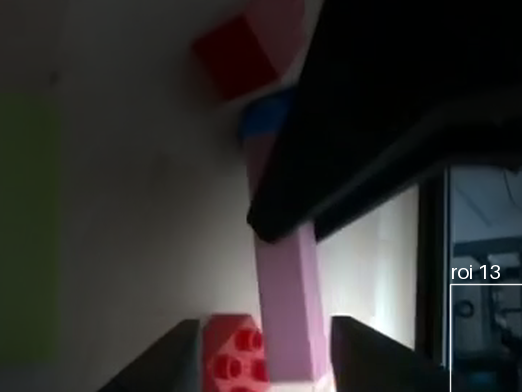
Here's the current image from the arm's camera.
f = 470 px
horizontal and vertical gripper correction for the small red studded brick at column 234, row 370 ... left: 3mm, down: 50mm
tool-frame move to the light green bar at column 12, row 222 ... left: 66mm, up: 19mm, forward: 27mm
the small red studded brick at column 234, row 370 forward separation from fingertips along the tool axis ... 58mm
